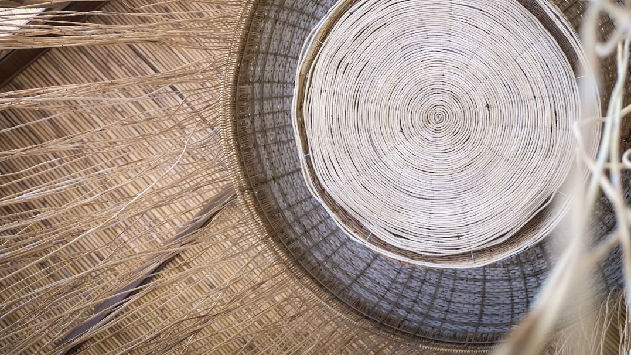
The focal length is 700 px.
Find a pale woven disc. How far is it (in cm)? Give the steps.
Location: (437, 117)
Edges: (299, 115), (574, 119)
Apparent size = √((574 - 299)² + (119 - 115)²) = 275 px
Physical size ≈ 67.2 cm
Distance from the camera = focal length · physical size / apparent size = 700 · 67.2 / 275 = 171.1 cm
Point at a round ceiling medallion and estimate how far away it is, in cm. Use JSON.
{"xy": [275, 136], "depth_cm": 180.5}
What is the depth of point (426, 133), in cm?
175.2
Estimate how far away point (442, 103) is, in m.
1.74
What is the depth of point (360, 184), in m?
1.75
